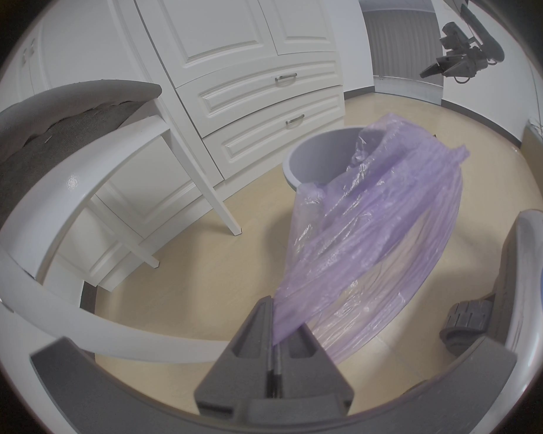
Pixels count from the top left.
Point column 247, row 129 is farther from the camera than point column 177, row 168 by 73 millimeters.
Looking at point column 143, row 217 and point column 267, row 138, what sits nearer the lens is point column 143, row 217.
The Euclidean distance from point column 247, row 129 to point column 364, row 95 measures 2018 millimeters.
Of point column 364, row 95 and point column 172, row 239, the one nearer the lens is point column 172, row 239.
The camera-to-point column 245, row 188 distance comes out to 652 millimeters.
